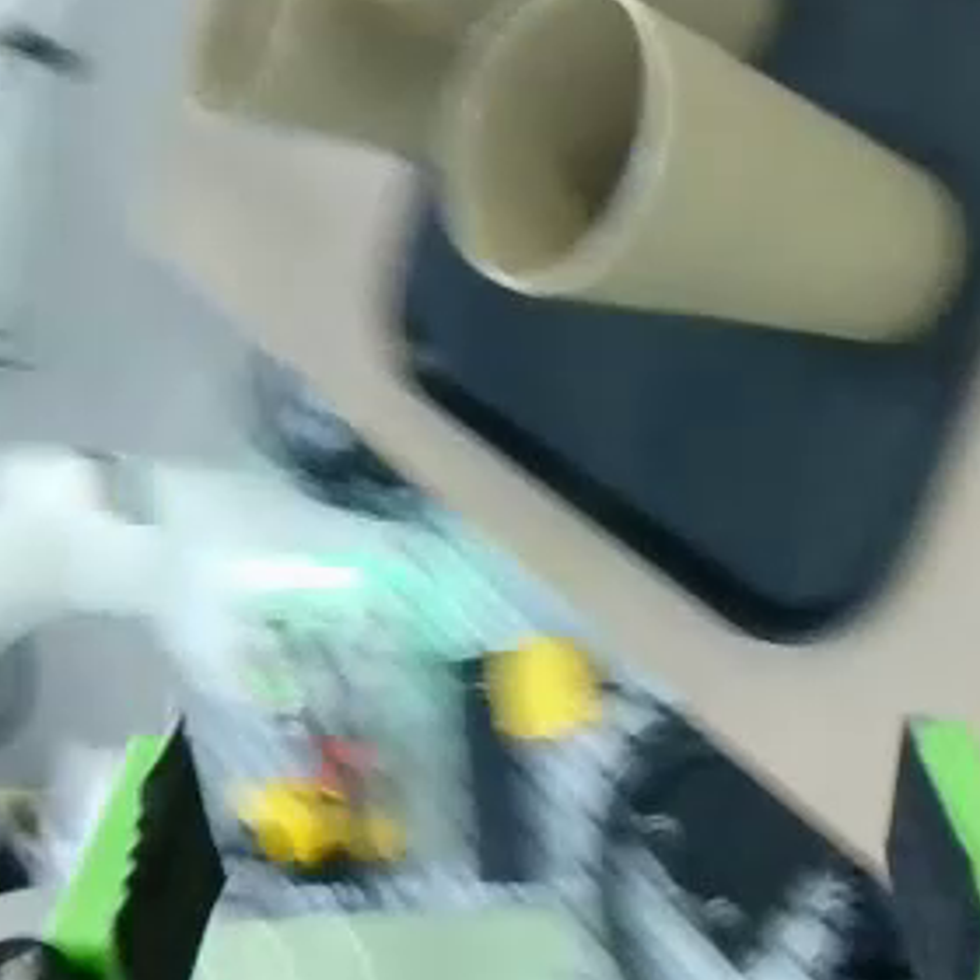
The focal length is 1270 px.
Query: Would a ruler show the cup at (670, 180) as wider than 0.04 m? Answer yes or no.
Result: yes
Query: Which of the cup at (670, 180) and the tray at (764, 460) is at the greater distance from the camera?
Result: It would be the tray.
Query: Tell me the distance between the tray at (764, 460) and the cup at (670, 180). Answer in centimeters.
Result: Just about 18.3 cm.
